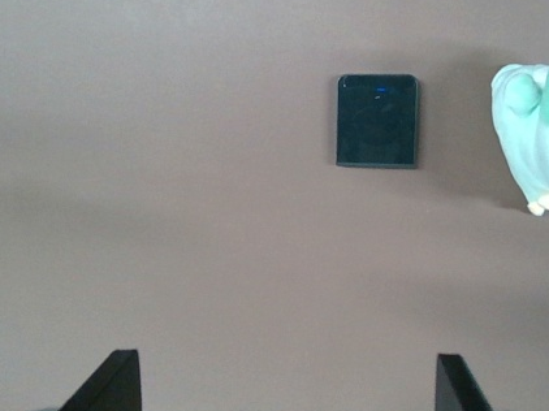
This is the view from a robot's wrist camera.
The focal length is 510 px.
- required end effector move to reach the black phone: 5.9 cm to the right, 9.7 cm up, 29.9 cm forward
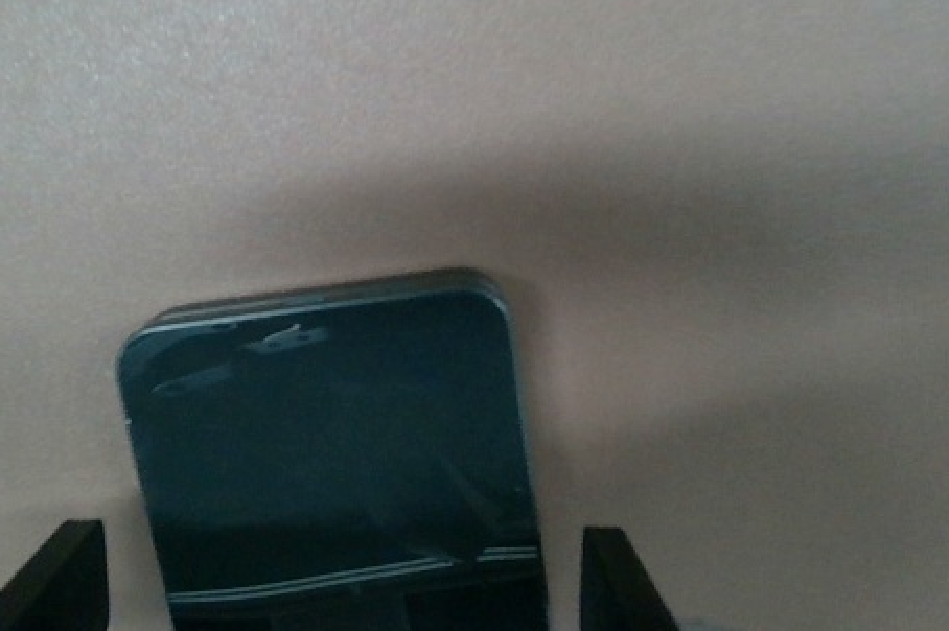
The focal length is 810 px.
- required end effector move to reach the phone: 0.3 cm to the left, 2.2 cm up, 1.0 cm back
